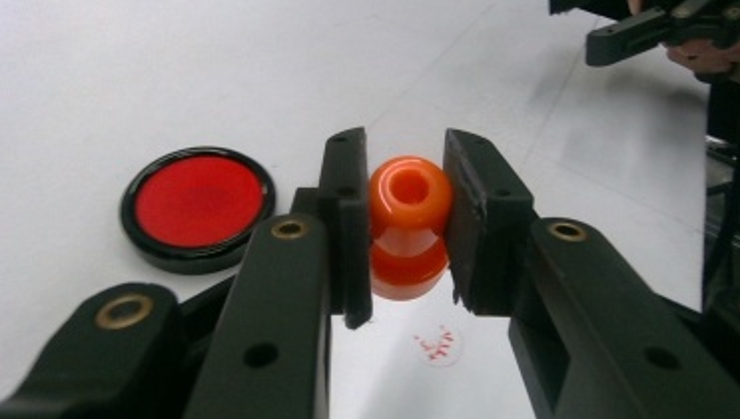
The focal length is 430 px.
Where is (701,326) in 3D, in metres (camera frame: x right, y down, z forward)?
(0.050, 0.018, 0.065)

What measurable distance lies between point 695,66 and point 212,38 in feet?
1.130

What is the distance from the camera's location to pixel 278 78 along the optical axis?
288 millimetres

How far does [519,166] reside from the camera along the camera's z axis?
26.4cm

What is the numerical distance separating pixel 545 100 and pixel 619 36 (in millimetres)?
78

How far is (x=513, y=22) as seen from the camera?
390mm

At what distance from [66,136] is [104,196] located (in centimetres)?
5.1

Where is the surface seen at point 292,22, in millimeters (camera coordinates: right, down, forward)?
(-61, -146, 337)

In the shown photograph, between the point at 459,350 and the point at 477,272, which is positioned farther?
the point at 459,350

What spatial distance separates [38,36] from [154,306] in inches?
12.39

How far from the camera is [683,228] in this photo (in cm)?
24.8

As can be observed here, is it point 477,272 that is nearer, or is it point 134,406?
point 134,406

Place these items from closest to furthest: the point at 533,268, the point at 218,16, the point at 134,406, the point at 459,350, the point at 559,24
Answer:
the point at 134,406 < the point at 533,268 < the point at 459,350 < the point at 218,16 < the point at 559,24

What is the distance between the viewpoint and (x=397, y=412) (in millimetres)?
163

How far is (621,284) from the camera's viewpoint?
64 millimetres

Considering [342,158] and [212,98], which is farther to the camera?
[212,98]

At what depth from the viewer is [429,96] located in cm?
29.8

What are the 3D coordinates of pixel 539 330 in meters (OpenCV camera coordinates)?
(0.031, 0.022, 0.079)

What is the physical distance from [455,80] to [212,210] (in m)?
0.202

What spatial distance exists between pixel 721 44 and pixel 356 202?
0.262 meters

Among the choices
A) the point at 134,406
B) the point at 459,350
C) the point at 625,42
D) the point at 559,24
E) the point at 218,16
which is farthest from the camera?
the point at 559,24

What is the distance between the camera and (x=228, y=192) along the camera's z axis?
0.674 ft

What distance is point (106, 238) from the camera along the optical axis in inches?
7.66
